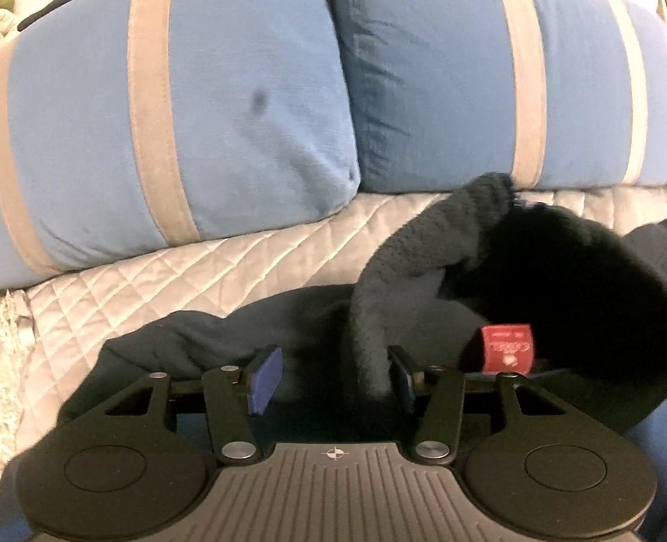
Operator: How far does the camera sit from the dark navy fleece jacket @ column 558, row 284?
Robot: 15 centimeters
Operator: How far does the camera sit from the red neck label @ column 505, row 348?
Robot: 14 centimeters
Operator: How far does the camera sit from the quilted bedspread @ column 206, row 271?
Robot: 29 centimeters
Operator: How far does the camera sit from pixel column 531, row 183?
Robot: 32 centimeters
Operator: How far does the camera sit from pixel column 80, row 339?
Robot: 24 centimeters
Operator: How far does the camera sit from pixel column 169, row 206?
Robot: 28 centimeters
